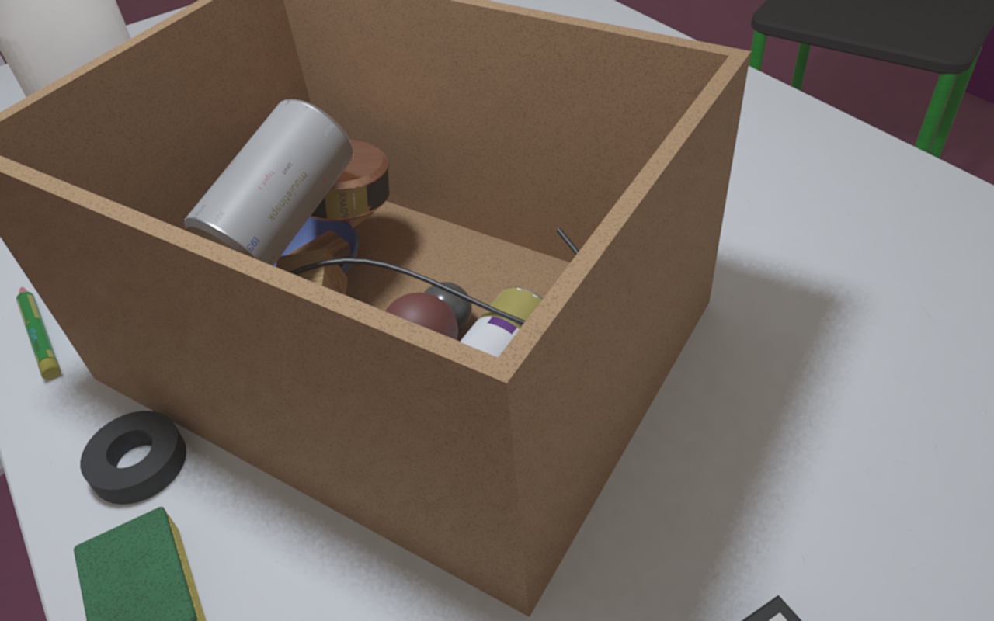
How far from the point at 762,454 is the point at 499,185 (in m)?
0.302

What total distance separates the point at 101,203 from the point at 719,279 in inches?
18.40

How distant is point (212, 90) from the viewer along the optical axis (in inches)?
25.04

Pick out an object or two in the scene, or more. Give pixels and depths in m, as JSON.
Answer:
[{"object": "can", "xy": [274, 182], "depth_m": 0.550}]

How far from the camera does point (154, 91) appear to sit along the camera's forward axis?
23.26 inches

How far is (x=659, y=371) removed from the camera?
1.877 ft

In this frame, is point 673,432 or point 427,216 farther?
point 427,216

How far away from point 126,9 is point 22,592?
2.441 metres

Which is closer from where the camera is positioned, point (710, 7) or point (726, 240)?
point (726, 240)

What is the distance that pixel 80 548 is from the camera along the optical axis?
1.636 feet

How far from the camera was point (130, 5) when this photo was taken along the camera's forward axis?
3.106 m

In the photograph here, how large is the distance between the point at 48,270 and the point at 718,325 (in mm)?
485

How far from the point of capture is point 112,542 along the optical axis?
19.69 inches

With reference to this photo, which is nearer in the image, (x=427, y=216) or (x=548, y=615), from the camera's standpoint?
(x=548, y=615)

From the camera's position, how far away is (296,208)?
1.842ft

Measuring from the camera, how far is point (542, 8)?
105.0 cm

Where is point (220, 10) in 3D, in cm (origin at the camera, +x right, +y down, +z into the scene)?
(-21.4, -23.2, 61.7)

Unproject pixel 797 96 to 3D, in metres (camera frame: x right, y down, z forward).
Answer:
(0.323, -0.230, 0.859)
